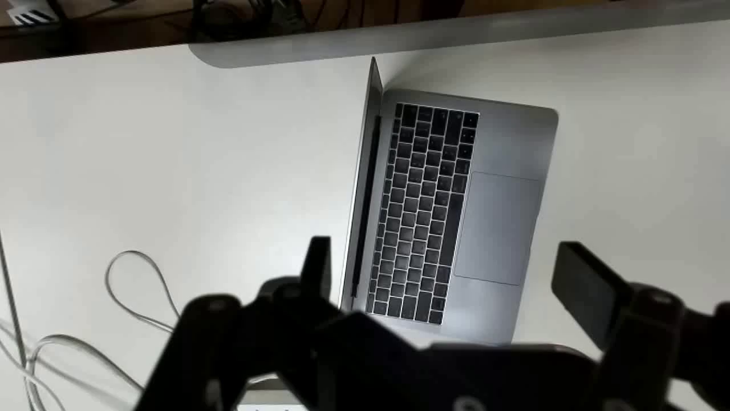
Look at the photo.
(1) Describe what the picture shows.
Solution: An open grey laptop with black keys sits on a white desk with pale cables to the left, seen past the black jaws of a gripper.
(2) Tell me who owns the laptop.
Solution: The photo doesn't show who owns the laptop, so I can't tell.
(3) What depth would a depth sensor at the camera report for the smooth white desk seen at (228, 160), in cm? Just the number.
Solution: 54.7
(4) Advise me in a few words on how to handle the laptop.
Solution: Grip it gently by the base, not the screen.
